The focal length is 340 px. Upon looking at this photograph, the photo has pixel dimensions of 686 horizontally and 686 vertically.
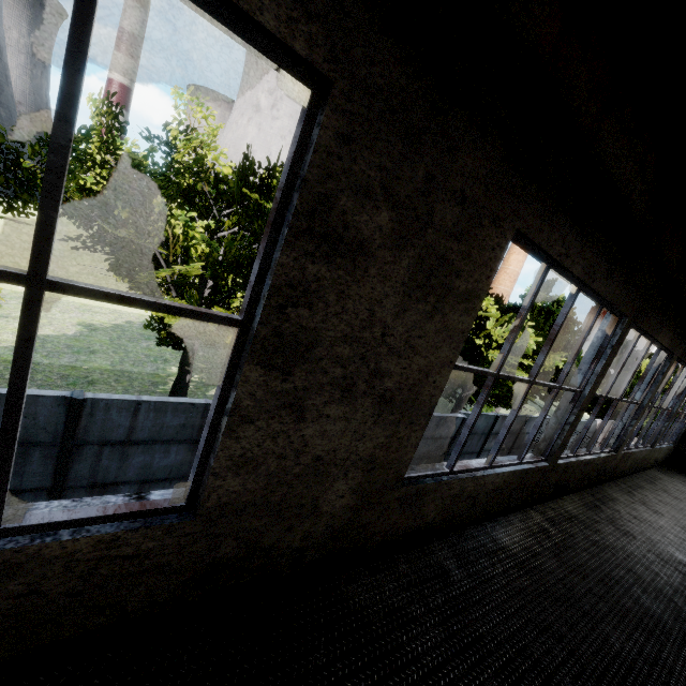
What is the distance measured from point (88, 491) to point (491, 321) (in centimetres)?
1478

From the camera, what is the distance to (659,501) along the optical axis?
9047mm

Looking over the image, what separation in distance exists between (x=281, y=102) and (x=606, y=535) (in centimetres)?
7636

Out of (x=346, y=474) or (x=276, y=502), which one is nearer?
(x=276, y=502)

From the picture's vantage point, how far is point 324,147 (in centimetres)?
178

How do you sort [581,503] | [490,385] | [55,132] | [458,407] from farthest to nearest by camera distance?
[458,407]
[581,503]
[490,385]
[55,132]

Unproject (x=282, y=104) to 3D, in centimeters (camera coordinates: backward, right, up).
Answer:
(-6344, -1120, 4411)

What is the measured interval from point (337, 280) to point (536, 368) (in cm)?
341

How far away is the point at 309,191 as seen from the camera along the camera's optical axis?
1827 mm

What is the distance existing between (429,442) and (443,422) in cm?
85

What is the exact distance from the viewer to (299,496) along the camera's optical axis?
8.77ft

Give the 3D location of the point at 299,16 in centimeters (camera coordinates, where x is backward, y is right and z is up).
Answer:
(-151, -19, 144)

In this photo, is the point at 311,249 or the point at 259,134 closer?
the point at 311,249

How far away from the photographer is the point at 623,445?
8.32 meters

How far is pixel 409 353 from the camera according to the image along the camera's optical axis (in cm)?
276

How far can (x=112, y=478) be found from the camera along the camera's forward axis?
659 cm

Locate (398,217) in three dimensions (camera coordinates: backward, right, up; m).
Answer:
(-2.20, 0.35, 0.81)

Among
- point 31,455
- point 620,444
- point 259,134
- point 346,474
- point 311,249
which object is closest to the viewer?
point 311,249

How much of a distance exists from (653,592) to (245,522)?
6175 millimetres

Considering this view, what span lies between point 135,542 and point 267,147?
73.9 meters

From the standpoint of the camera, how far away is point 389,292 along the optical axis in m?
2.40

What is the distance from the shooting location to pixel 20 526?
1.73m

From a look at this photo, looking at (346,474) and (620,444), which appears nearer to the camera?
(346,474)
